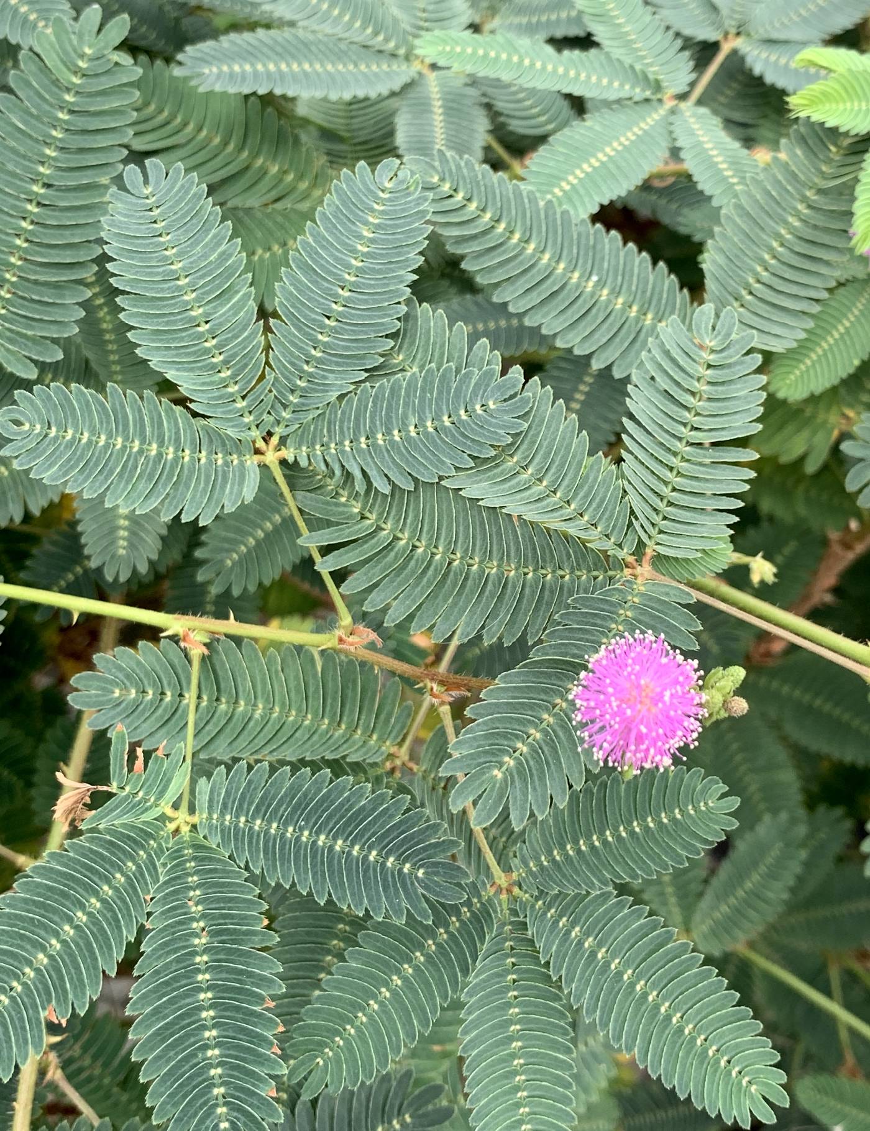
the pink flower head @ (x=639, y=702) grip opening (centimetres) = 1.8
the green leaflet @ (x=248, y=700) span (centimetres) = 4.9
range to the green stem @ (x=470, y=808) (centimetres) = 18.7
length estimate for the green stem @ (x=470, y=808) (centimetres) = 2.9
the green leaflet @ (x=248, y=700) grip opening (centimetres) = 1.6
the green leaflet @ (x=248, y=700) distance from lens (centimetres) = 17.9
